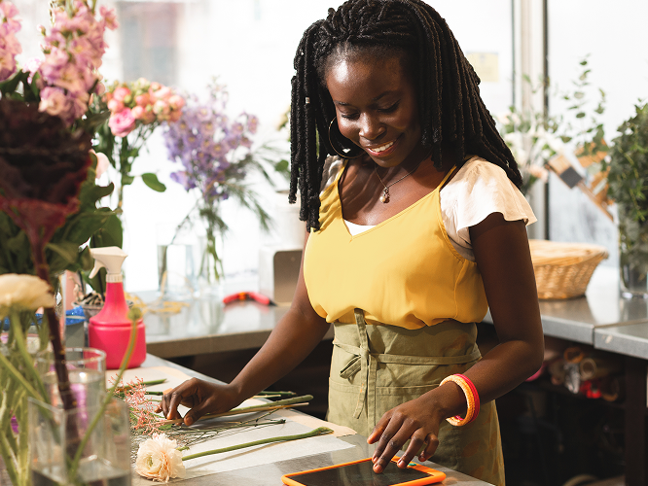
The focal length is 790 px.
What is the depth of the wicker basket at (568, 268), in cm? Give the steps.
Opposite edges: (530, 255), (608, 255)
Real size ≈ 22.2 cm
Size in pixels = 608 - 530 = 78 px
Distance from the camera = focal length · real size / size in pixels = 790 · 22.2 / 78 = 224.8 cm
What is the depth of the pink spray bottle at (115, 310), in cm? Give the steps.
Opposite edges: (113, 246), (118, 368)
Real size ≈ 24.4 cm
Size in pixels = √((118 - 113)² + (368 - 246)²) = 122 px
Distance from the camera = focal length · real size / size in pixels = 790 · 24.4 / 122 = 158.0 cm
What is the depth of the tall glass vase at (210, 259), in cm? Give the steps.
Opposite edges: (211, 227), (207, 298)
Real size ≈ 22.7 cm
Size in pixels = √((211 - 207)² + (298 - 227)²) = 71 px
Distance from the camera = focal length · real size / size in pixels = 790 · 22.7 / 71 = 252.6 cm
